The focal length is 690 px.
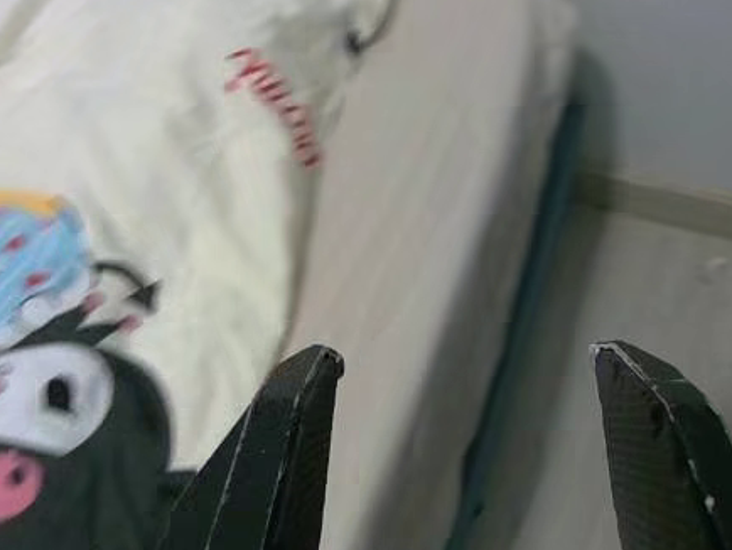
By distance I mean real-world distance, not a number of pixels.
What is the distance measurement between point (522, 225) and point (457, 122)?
0.098m

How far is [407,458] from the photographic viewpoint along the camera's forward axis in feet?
1.323

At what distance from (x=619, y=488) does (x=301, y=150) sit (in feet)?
1.319

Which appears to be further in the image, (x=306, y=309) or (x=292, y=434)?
(x=306, y=309)

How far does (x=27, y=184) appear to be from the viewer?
45.7 cm

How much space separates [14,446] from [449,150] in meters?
0.324

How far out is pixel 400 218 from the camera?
46.8cm

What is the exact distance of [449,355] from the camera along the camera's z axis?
433 mm

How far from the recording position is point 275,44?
1.591ft

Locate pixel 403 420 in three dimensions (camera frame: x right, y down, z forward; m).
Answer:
(0.023, 0.087, 0.406)

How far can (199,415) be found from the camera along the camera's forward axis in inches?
15.73

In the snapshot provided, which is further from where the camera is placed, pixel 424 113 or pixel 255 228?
pixel 424 113

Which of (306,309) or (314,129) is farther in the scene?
(314,129)

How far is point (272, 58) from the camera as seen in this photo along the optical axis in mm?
480

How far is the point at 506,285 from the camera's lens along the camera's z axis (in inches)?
20.66

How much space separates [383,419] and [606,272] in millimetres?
524

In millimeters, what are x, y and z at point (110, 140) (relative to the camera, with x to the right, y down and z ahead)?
(-164, -86, 462)
